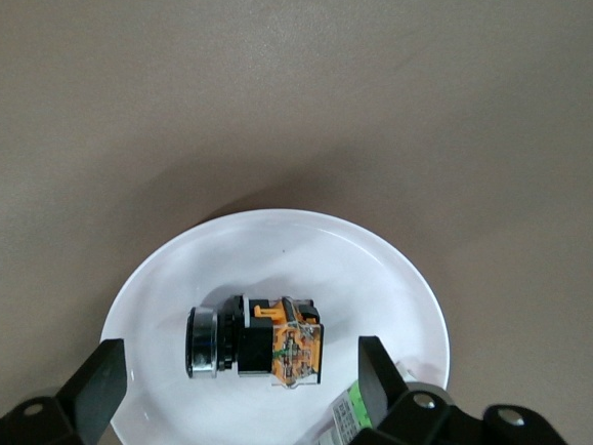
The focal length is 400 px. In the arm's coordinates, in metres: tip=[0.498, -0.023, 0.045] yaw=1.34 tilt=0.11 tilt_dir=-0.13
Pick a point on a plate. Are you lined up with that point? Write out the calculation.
Plate: at (270, 254)
Going straight down, the gripper lands at: (244, 296)
Offset right in the picture ~ 0.015 m
Offset up in the picture ~ 0.021 m
Picture right, in the arm's axes = (cos(yaw), sin(yaw)) = (cos(1.34), sin(1.34)) = (0.229, 0.973)
Picture up, in the arm's axes = (-sin(yaw), cos(yaw)) = (-0.973, 0.229)
Move = offset right * picture right + offset up * picture up = 0.015 * (0.229, 0.973) + 0.021 * (-0.973, 0.229) = (-0.017, 0.019) m
Goal = tip + move = (0.498, -0.023) + (-0.017, 0.019) = (0.481, -0.004) m
Distance to move = sqrt((-0.017)**2 + 0.019**2) = 0.025 m
Lined up (within 0.02 m)? 0.025 >= 0.02, so no
